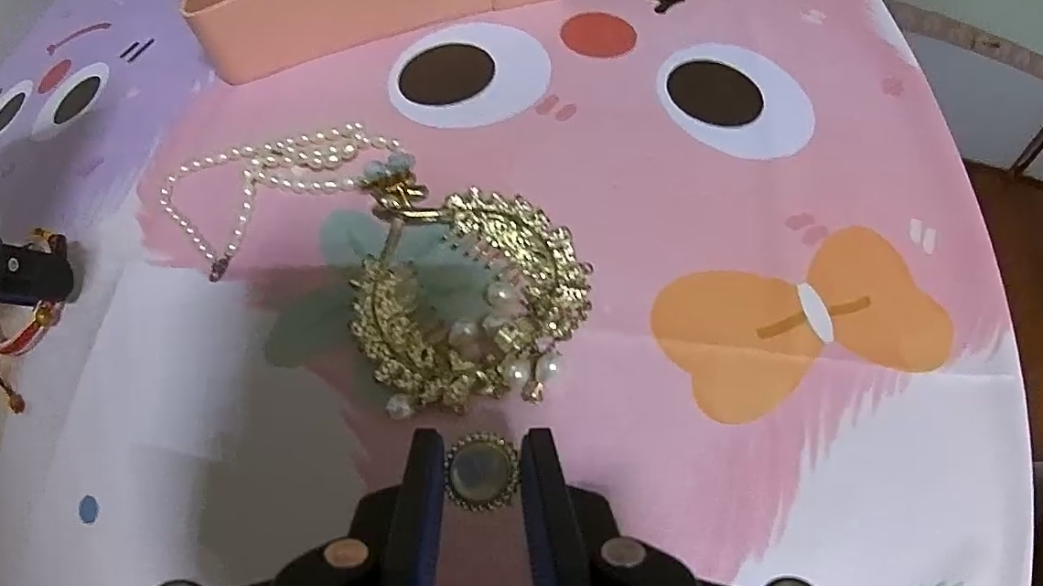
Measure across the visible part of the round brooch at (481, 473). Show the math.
True size ≈ 1.9 cm
Edge pixels: (481, 432), (481, 511)
Size in the image = 511 - 432 = 79 px
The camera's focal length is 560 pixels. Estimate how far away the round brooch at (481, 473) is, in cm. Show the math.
Distance = focal length · true size / size in the image = 560 · 1.9 / 79 = 13.5 cm
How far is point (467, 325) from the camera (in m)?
0.163
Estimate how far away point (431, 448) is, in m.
0.111
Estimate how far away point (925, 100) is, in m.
0.190
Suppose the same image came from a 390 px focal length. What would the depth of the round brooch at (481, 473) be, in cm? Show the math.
Distance = focal length · true size / size in the image = 390 · 1.9 / 79 = 9.4 cm
